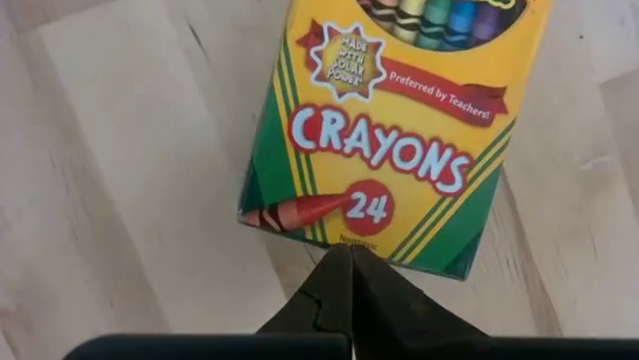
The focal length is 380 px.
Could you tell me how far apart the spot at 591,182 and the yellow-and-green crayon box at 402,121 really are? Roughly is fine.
3 in.

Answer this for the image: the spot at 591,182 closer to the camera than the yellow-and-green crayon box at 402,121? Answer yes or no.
No.

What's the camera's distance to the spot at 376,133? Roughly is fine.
4 in.

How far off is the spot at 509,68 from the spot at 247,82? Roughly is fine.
3 in.

